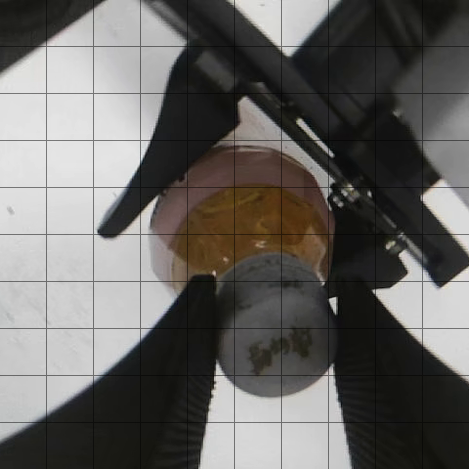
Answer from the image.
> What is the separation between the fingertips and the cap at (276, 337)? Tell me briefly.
Close to 1.6 cm.
